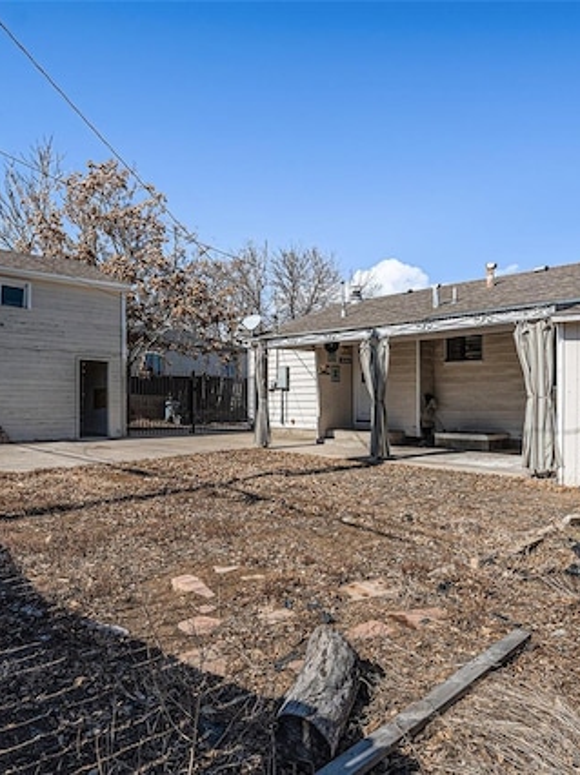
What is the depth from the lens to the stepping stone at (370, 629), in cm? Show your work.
Edge pixels: (346, 634), (392, 626)
True size across the view ≈ 26.0 cm
Apparent size = √((392 − 346)² + (634 − 626)²) = 47 px
Focal length ≈ 540 px
Distance = focal length × true size / apparent size = 540 × 26.0 / 47 = 298.7 cm
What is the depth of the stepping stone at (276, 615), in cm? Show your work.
Edge pixels: (258, 617), (295, 614)
True size across the view ≈ 21.7 cm
Apparent size = √((295 − 258)² + (617 − 614)²) = 37 px
Distance = focal length × true size / apparent size = 540 × 21.7 / 37 = 316.7 cm
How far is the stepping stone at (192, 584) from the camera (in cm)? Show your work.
Edge pixels: (170, 583), (213, 592)
True size across the view ≈ 30.4 cm
Apparent size = √((213 − 170)² + (592 − 583)²) = 44 px
Distance = focal length × true size / apparent size = 540 × 30.4 / 44 = 373.1 cm
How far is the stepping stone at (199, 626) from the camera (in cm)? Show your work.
Edge pixels: (177, 627), (221, 622)
True size across the view ≈ 24.8 cm
Apparent size = √((221 − 177)² + (627 − 622)²) = 44 px
Distance = focal length × true size / apparent size = 540 × 24.8 / 44 = 304.4 cm
